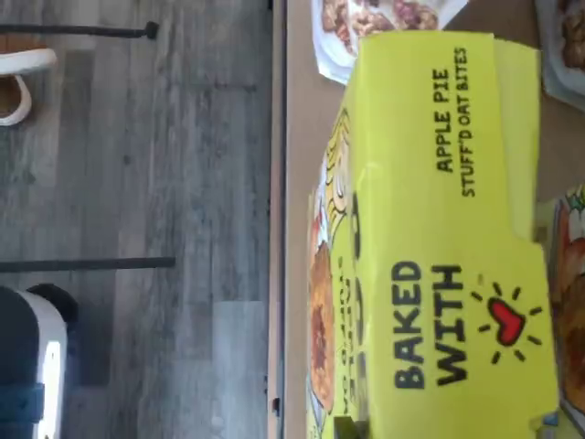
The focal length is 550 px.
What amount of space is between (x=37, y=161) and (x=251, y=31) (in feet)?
1.603

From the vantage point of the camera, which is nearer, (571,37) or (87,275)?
(571,37)

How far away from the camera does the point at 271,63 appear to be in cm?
110.9

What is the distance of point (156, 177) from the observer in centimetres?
104.2

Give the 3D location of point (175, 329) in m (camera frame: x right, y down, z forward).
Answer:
(-0.222, 0.178, 0.980)

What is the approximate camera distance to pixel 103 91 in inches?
42.37

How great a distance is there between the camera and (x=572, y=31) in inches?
11.40

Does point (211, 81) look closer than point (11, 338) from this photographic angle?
No

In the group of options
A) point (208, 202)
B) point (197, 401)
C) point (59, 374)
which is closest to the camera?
point (59, 374)

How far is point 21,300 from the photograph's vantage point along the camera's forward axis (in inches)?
25.62

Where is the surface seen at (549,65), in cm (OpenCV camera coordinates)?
(14.1, -9.3, 31.3)

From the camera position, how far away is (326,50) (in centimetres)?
29.2

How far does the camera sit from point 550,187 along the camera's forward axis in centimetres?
31.3

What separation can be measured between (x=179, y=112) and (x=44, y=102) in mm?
256

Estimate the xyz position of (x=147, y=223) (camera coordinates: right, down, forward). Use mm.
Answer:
(-283, -11, 1021)

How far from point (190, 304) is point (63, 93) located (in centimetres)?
47.9

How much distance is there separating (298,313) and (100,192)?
2.763 feet

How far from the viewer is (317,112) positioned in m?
0.306

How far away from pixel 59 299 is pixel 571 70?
30.25 inches

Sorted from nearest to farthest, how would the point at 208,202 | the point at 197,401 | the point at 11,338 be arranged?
the point at 11,338 → the point at 197,401 → the point at 208,202

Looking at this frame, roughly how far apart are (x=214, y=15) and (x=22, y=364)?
0.788 m

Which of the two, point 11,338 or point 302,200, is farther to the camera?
point 11,338

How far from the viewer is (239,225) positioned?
103.3cm
